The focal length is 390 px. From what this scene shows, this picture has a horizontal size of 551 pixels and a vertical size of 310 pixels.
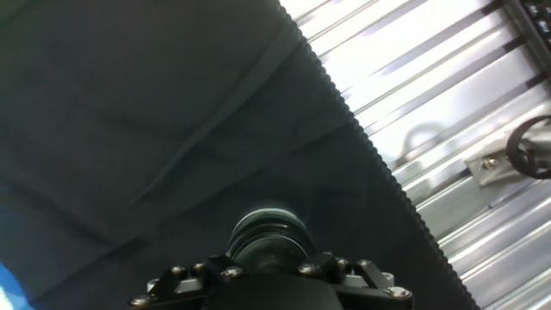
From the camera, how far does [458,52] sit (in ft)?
1.182

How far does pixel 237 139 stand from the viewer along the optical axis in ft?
1.165

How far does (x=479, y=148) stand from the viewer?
36.2 centimetres

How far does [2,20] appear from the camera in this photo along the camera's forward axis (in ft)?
1.141

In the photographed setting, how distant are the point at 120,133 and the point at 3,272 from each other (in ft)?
0.543

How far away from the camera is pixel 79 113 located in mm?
352

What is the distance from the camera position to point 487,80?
0.361m

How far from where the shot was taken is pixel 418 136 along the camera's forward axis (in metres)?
0.361

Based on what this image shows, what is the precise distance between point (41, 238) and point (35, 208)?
0.089 feet

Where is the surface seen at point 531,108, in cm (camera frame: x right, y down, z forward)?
(23.6, -4.0, 36.3)

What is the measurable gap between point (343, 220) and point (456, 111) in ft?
0.475

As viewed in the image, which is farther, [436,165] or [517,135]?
[436,165]

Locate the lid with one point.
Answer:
(269, 237)

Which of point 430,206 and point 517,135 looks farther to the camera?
point 430,206

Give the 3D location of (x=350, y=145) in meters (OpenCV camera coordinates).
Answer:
(0.067, -0.006, 0.357)

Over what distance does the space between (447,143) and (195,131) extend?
0.233 meters

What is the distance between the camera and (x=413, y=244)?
0.359 metres
